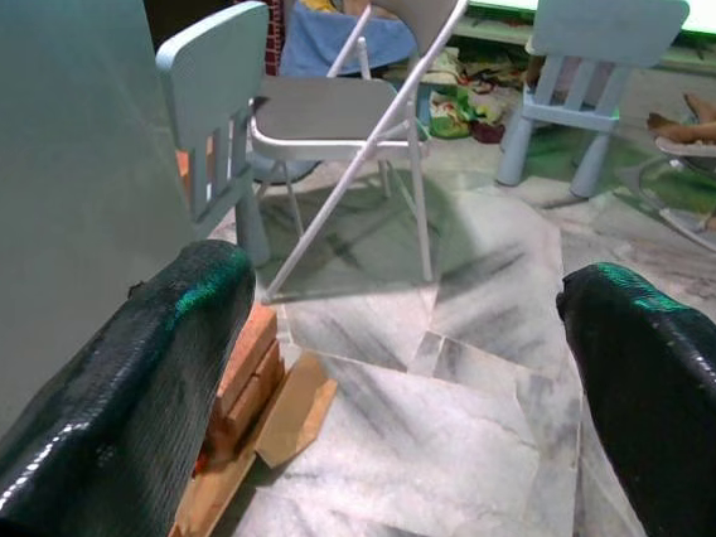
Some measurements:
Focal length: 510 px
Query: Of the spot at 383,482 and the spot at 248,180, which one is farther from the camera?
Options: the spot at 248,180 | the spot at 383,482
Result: the spot at 248,180
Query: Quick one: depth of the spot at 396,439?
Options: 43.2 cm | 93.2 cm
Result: 93.2 cm
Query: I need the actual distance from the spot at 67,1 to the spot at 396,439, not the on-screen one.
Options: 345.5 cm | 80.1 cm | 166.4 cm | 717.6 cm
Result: 80.1 cm
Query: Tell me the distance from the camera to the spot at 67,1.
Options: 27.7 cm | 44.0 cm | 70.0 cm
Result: 44.0 cm
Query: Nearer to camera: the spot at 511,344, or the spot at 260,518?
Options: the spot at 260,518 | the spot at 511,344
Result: the spot at 260,518
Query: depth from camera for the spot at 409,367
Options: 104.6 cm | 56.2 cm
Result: 104.6 cm
